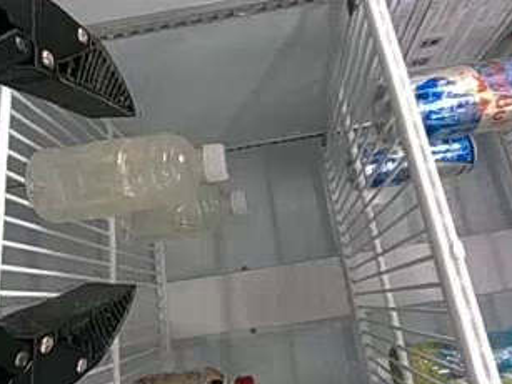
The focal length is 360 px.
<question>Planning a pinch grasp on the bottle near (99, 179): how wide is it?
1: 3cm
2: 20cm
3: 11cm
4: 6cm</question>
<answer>4</answer>
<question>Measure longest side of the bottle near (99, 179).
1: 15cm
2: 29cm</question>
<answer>1</answer>
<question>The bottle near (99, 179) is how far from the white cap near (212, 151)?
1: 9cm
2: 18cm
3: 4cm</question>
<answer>1</answer>
